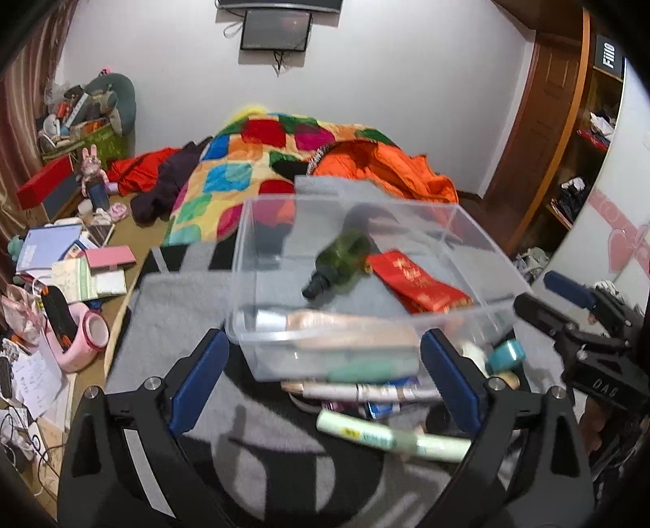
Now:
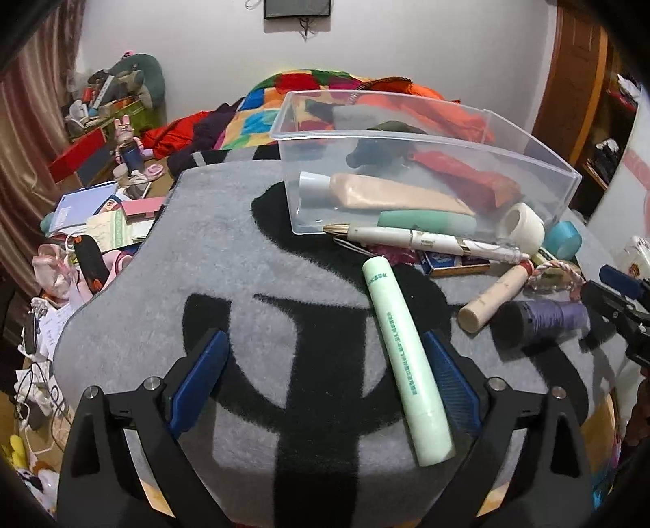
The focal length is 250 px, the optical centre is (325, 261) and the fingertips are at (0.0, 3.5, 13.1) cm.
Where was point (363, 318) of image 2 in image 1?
[314, 460]
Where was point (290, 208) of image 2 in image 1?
[249, 363]
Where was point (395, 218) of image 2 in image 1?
[344, 374]
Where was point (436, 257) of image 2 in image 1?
[377, 405]
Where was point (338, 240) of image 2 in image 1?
[295, 400]
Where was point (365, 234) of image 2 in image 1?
[317, 395]
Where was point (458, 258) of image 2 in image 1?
[396, 404]
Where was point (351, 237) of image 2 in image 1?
[306, 396]
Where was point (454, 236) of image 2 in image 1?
[395, 387]
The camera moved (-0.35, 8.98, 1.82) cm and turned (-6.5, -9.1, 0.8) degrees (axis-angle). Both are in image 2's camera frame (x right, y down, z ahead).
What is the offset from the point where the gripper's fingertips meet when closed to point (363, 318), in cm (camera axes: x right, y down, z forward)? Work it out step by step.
Match in image 1: (314, 460)
Lens distortion: too large to triangulate
Depth by eye ≈ 12.5 cm
Right of the camera = (x − centre x) × depth ÷ focal length = (363 − 325) × 12.5 ÷ 250 = 1.9 cm
Down from the camera = (y − centre y) × depth ÷ focal length = (318 − 261) × 12.5 ÷ 250 = 2.9 cm
Offset = (right, down, depth) − fingertips = (1.9, 2.9, 12.5) − (0.0, 3.5, 13.1) = (1.9, -0.6, -0.6) cm
Would the fingertips close on that exact spot? yes
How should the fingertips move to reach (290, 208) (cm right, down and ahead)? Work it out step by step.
Match in image 1: (249, 363)
Lens distortion: too large to triangulate
Depth by eye ≈ 15.6 cm
Right of the camera = (x − centre x) × depth ÷ focal length = (290 − 325) × 15.6 ÷ 250 = -2.2 cm
Down from the camera = (y − centre y) × depth ÷ focal length = (208 − 261) × 15.6 ÷ 250 = -3.3 cm
Offset = (right, down, depth) − fingertips = (-2.2, -3.3, 15.6) − (0.0, 3.5, 13.1) = (-2.2, -6.8, 2.5) cm
Would the fingertips close on that exact spot? no
